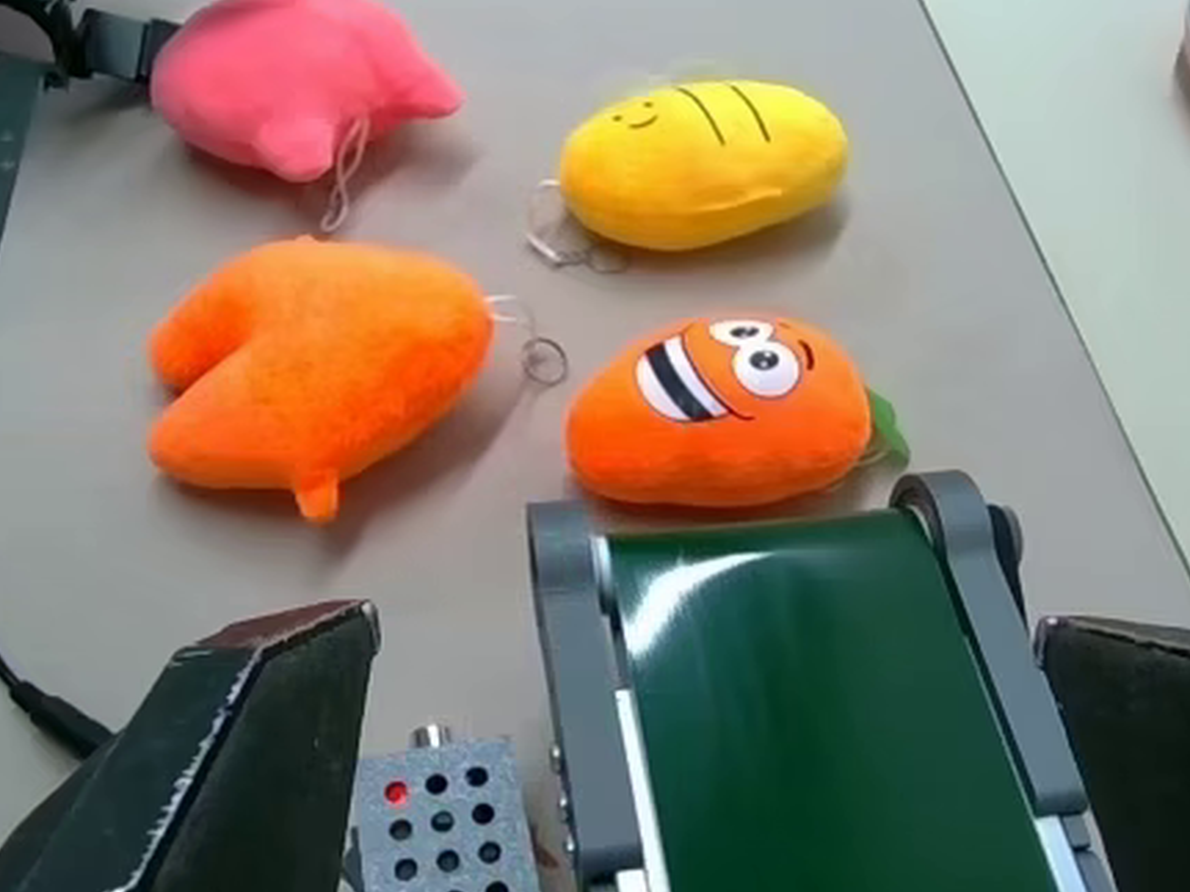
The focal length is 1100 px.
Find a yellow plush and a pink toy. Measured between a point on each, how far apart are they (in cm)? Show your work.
Yellow plush: pixel (708, 161), depth ≈ 37.7 cm
Pink toy: pixel (296, 59), depth ≈ 38.3 cm
Offset across the image ≈ 15.0 cm
Depth offset = 38.3 − 37.7 = 0.6 cm
Distance = √(offset across the image² + depth offset²) = √(15.0² + 0.6²) = 15.0 cm
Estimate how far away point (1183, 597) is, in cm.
34.1
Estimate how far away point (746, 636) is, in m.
0.26
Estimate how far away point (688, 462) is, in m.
0.32
